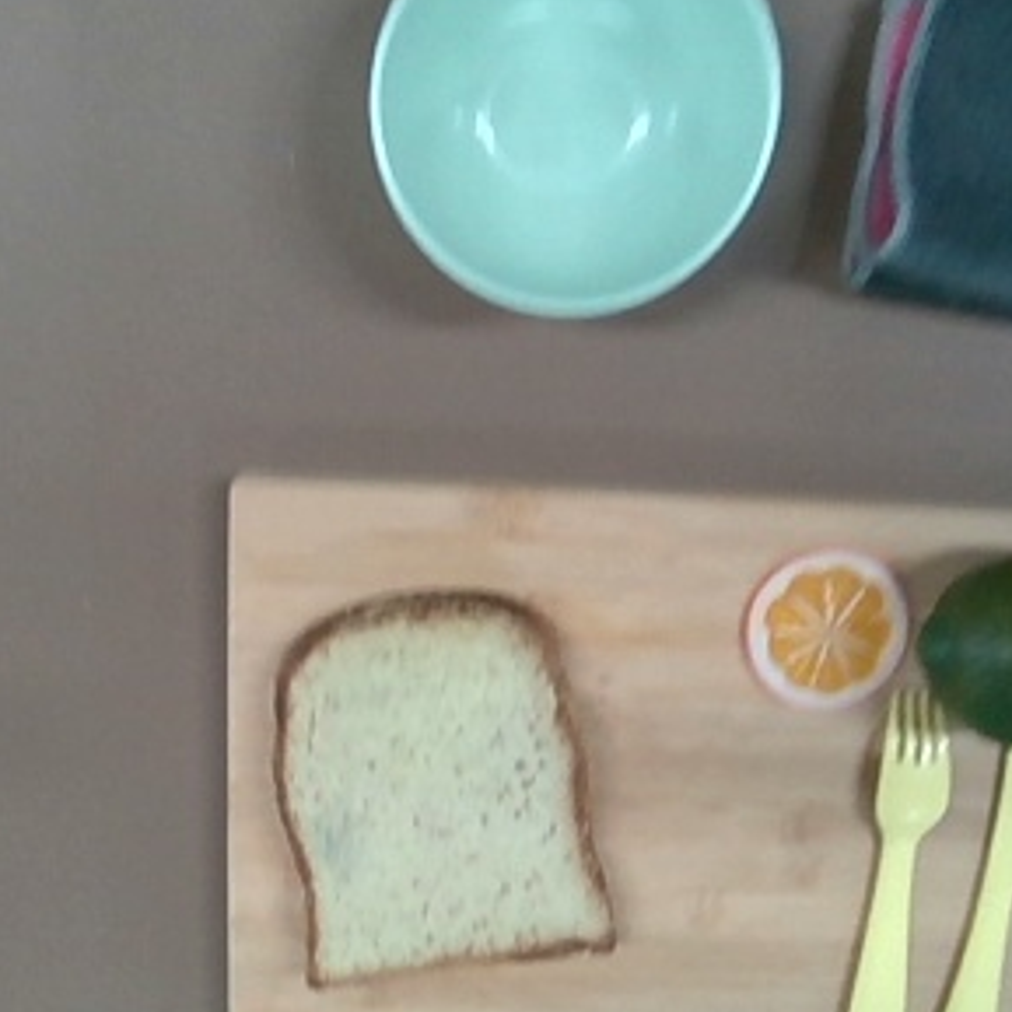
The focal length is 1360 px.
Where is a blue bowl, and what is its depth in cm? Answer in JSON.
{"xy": [579, 64], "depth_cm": 43.1}
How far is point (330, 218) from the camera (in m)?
0.461
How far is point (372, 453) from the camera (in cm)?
48.2
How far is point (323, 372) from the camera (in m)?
0.475
